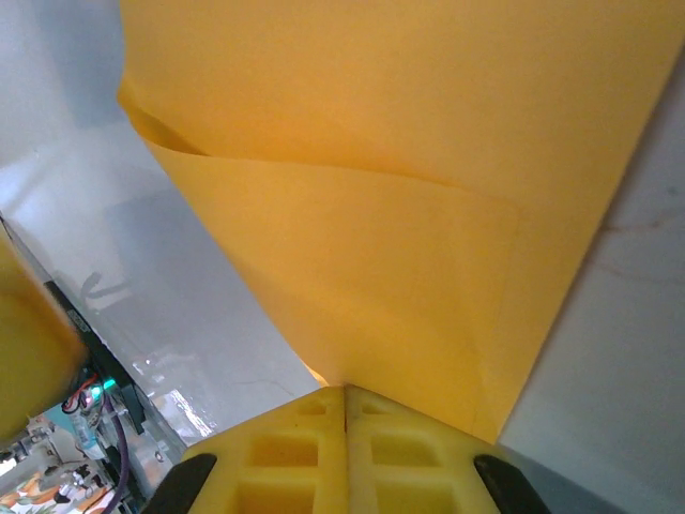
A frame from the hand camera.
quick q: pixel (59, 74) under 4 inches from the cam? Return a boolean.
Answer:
false
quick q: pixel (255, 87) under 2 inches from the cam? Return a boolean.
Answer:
false
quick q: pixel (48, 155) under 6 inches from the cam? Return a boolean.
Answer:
false
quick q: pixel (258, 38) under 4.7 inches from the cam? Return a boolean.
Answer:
true
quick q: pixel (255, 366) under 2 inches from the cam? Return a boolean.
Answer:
false
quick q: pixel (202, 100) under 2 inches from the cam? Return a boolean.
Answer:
false
